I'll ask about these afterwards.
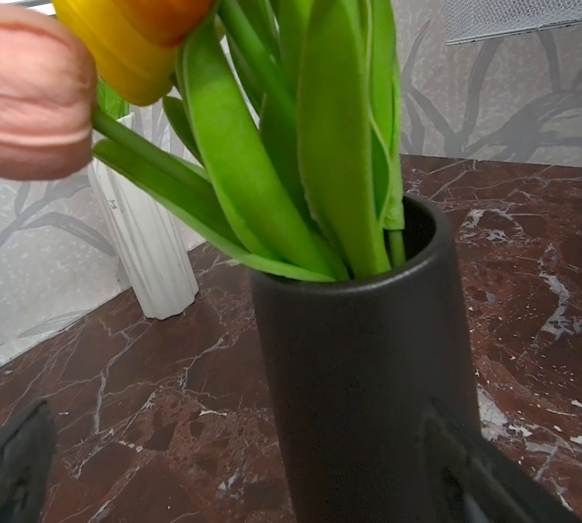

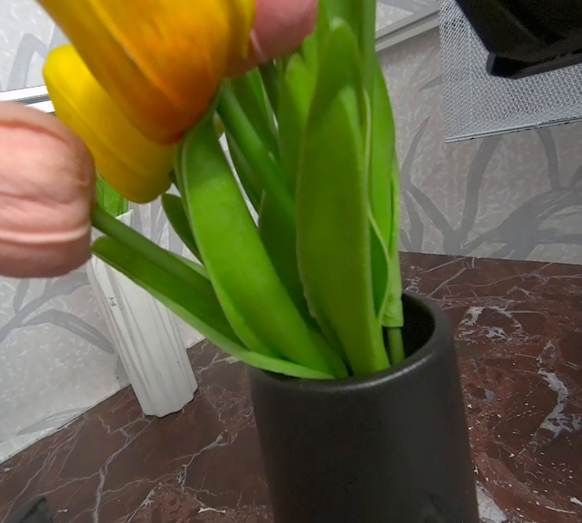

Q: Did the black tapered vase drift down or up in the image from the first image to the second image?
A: down
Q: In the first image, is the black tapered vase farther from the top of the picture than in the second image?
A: no
